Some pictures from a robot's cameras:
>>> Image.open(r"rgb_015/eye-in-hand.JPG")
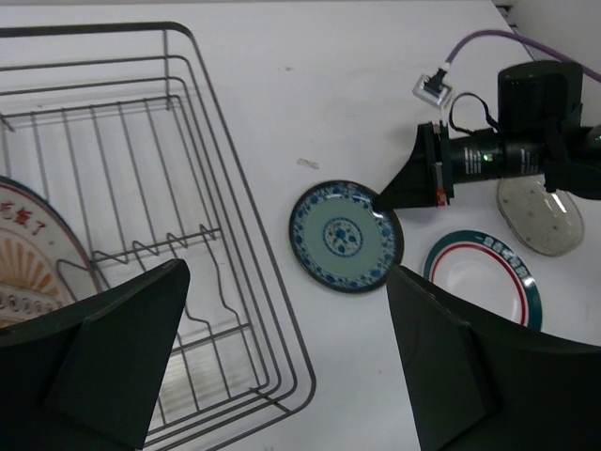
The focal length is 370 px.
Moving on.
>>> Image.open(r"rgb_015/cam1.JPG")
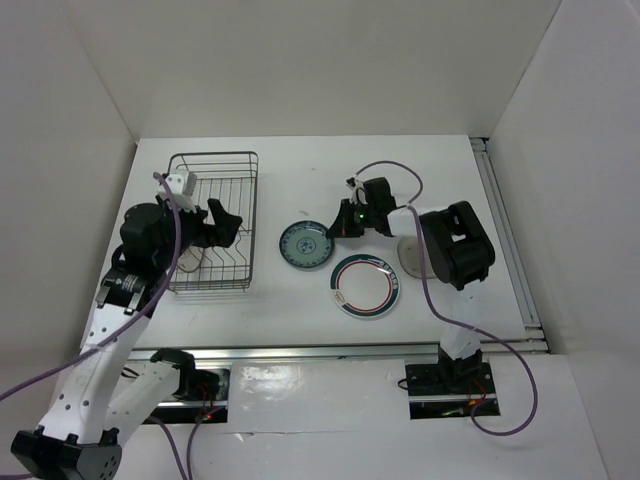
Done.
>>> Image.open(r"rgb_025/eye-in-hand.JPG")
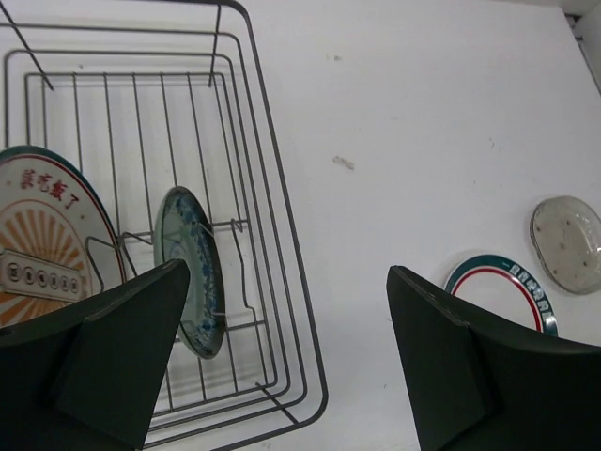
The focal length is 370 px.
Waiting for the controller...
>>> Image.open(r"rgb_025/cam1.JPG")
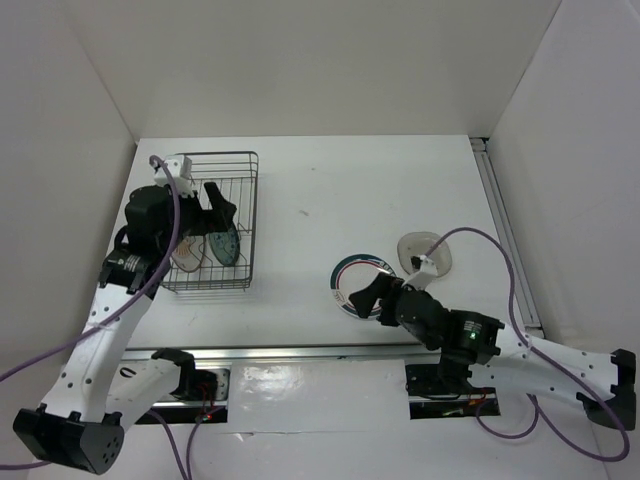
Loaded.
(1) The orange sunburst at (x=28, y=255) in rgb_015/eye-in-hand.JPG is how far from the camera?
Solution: Roughly 297 millimetres
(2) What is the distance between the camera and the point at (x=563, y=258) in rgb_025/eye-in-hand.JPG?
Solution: Roughly 541 millimetres
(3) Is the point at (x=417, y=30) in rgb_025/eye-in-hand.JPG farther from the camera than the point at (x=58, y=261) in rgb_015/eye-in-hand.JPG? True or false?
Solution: True
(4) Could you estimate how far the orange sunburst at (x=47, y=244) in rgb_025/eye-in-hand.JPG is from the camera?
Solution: Roughly 277 millimetres
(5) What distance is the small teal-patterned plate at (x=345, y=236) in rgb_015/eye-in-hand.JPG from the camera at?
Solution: Roughly 469 millimetres
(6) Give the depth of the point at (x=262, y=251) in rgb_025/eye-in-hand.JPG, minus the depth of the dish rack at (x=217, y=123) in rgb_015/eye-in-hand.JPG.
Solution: -69 millimetres
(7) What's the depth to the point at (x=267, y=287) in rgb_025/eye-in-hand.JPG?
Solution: Roughly 413 millimetres
